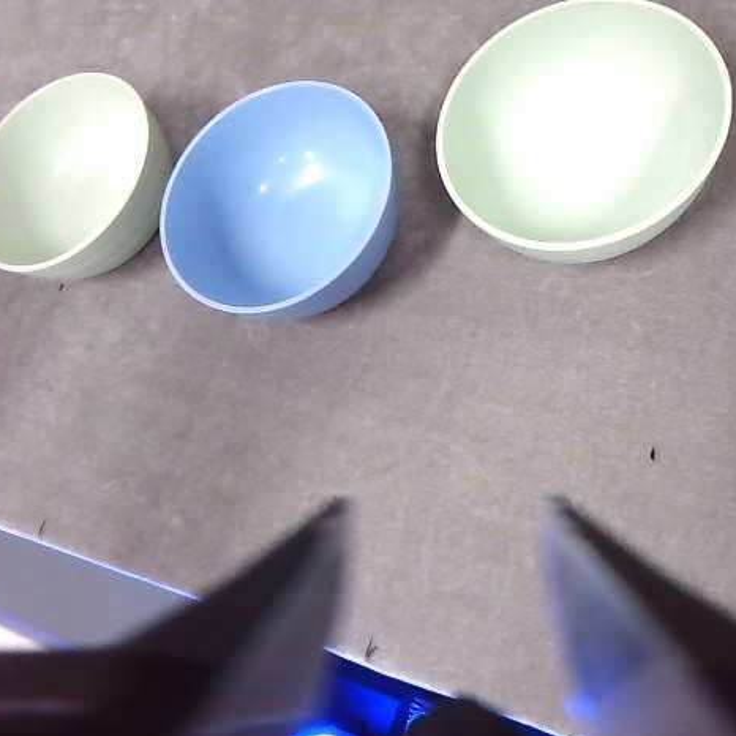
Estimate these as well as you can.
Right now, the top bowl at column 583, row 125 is 31.9 centimeters from the gripper tips.
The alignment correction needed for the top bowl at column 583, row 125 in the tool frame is 7.5 centimeters right and 5.9 centimeters up.
